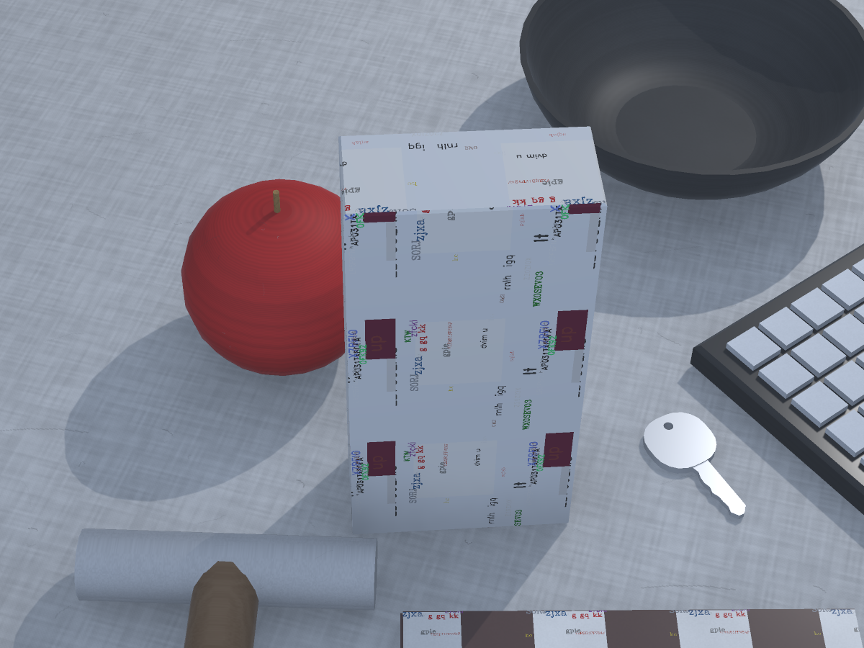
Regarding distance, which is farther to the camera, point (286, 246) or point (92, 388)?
point (92, 388)

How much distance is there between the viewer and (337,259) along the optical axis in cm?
69.5

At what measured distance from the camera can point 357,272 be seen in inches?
22.74

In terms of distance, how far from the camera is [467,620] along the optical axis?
2.124 feet

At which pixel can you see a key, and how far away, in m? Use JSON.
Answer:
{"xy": [690, 455], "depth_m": 0.710}

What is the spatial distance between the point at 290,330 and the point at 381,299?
0.369ft

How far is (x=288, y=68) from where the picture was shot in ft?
2.882

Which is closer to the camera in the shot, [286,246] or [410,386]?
[410,386]

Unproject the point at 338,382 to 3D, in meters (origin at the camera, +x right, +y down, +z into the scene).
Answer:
(-0.039, 0.025, 0.738)

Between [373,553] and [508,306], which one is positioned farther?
[373,553]

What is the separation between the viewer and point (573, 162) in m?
0.577

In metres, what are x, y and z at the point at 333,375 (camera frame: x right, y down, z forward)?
(-0.041, 0.022, 0.741)

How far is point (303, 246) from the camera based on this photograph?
0.691 meters

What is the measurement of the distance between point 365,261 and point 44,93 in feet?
1.136

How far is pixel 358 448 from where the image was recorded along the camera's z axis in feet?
2.117

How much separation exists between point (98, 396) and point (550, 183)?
0.251 metres

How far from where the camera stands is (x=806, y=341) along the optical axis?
73.5cm

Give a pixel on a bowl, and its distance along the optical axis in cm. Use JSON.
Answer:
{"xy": [699, 87], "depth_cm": 86.7}

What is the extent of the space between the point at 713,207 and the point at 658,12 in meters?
0.118
